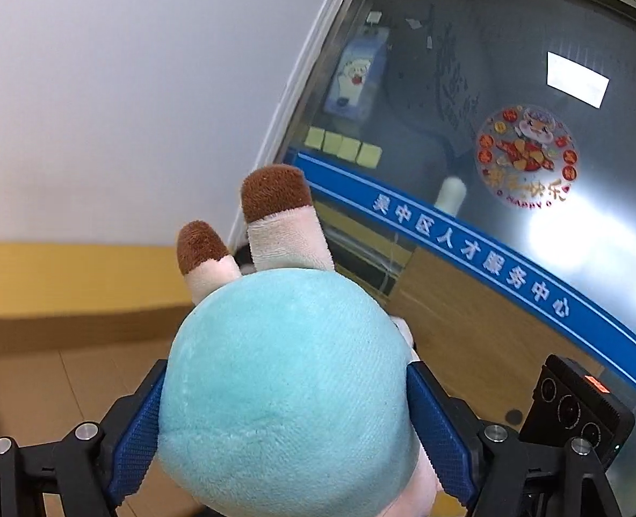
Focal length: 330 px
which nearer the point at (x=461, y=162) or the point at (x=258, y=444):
the point at (x=258, y=444)
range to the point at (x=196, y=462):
3.2 inches
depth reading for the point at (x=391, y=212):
38.9 inches
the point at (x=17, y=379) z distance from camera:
12.0 inches
